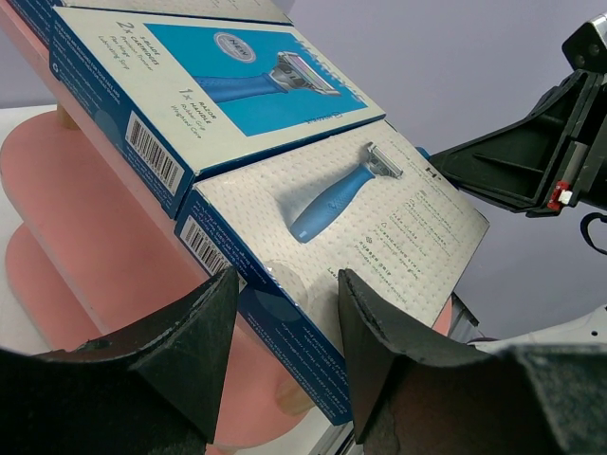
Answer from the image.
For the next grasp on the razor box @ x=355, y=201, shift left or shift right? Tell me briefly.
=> Right, as far as I can tell.
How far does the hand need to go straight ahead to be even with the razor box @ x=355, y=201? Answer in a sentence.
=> I'd say 5.5 centimetres.
